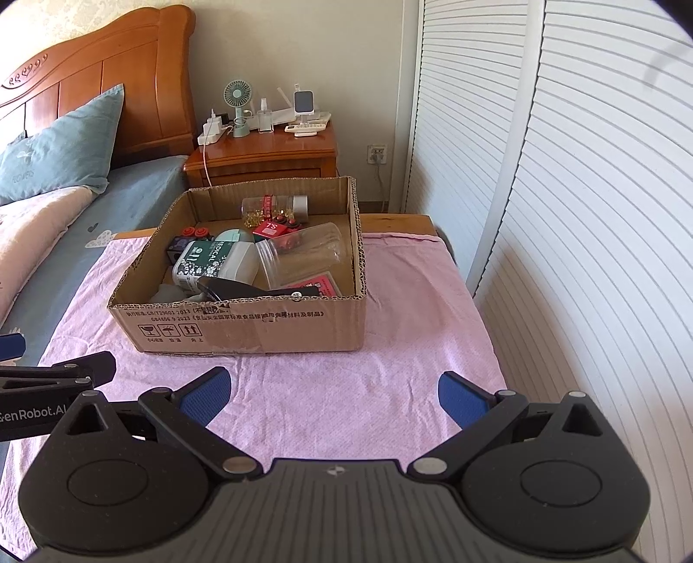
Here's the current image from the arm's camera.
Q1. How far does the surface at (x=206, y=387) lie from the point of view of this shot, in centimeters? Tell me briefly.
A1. In this image, the depth of the surface at (x=206, y=387) is roughly 11.0 centimeters.

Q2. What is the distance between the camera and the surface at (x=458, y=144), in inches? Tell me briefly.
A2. The surface at (x=458, y=144) sits 31.1 inches from the camera.

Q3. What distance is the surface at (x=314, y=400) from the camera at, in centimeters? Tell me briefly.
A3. The surface at (x=314, y=400) is at a depth of 28.4 centimeters.

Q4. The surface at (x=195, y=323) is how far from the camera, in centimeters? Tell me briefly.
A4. In this image, the depth of the surface at (x=195, y=323) is roughly 27.9 centimeters.

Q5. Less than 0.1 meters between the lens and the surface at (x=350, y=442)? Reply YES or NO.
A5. NO

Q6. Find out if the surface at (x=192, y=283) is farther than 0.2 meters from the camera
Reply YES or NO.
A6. YES

